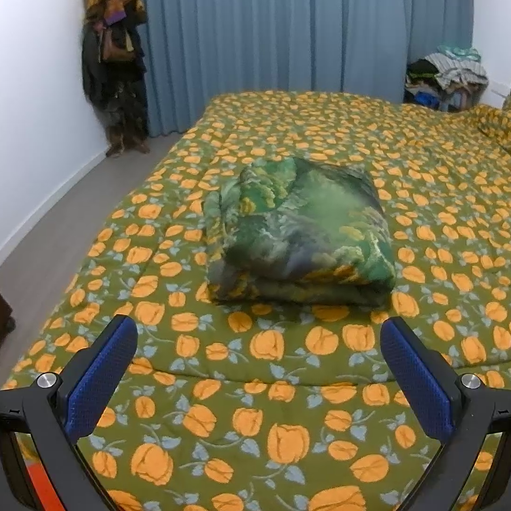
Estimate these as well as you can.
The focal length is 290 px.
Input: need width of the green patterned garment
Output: 26.8 centimeters
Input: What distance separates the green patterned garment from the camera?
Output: 32.7 centimeters
